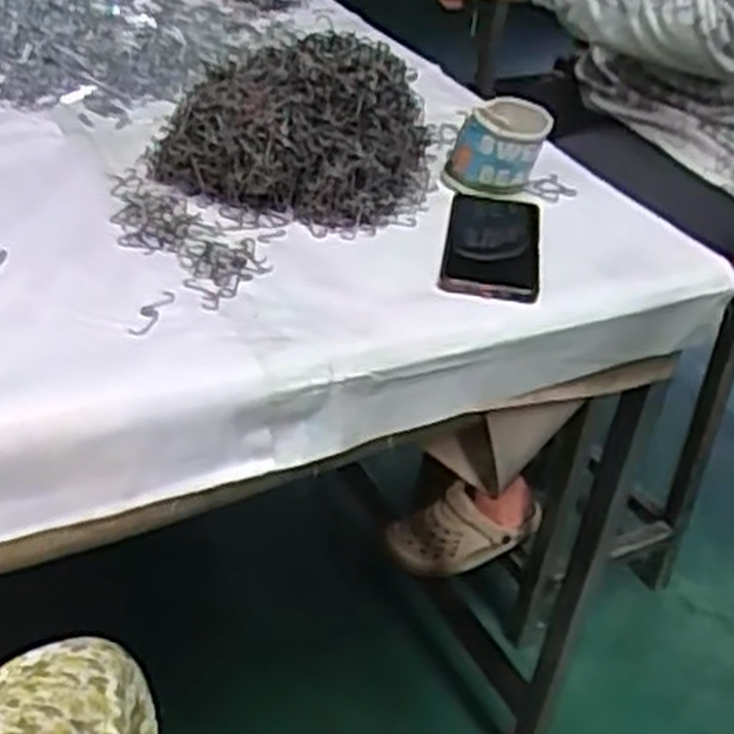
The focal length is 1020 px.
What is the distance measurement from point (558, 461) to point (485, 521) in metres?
0.14

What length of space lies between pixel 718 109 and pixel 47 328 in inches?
34.36

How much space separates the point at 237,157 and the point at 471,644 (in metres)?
0.84

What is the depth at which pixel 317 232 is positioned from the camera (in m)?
0.89

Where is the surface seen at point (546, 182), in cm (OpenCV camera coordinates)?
(17.9, -18.4, 102.2)

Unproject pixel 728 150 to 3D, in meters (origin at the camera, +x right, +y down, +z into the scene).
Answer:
(0.438, -0.262, 1.247)

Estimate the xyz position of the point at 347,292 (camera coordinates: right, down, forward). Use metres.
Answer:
(-0.016, -0.059, 0.808)

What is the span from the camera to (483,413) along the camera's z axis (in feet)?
2.81

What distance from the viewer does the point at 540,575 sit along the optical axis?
152.4 cm

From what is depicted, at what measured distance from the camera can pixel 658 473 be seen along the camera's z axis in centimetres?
166.5

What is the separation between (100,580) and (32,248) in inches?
27.13

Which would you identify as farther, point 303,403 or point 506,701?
point 506,701

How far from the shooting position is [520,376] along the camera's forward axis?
2.760 ft

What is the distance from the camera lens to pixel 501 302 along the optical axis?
0.82 m

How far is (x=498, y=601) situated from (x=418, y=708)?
240 millimetres

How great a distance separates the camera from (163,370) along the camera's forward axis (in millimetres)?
687

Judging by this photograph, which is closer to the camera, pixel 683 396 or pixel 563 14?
pixel 563 14

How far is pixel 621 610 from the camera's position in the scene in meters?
1.68

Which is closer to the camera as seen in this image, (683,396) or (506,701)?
(506,701)

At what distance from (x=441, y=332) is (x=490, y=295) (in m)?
0.07

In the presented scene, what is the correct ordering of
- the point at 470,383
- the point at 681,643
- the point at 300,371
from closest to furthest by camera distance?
the point at 300,371
the point at 470,383
the point at 681,643

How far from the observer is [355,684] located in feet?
4.58

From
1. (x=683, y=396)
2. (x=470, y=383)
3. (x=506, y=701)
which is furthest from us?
(x=683, y=396)
